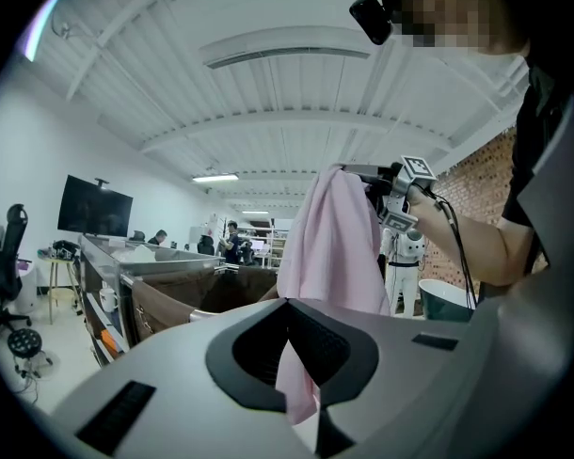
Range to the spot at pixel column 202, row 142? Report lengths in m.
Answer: 2.204 m
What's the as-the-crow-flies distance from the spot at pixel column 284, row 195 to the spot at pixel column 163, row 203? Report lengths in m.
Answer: 3.467 m
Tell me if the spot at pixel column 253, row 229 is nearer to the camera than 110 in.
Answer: no
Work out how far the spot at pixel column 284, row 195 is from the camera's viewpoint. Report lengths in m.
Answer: 4.570 m
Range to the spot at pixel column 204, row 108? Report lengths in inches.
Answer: 57.6 in
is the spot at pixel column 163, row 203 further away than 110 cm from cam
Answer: yes
